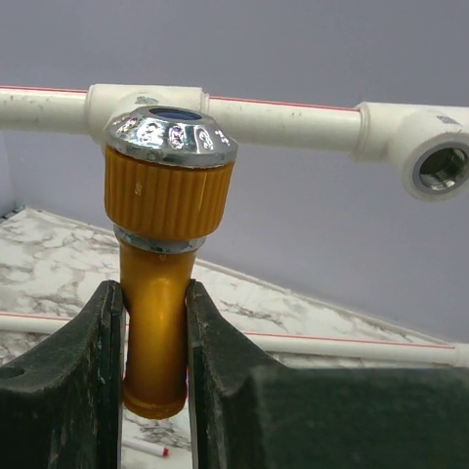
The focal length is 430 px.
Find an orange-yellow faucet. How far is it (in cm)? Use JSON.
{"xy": [168, 151], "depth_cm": 10.8}
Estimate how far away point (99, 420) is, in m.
0.089
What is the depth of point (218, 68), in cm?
60.9
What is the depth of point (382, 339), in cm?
63.3
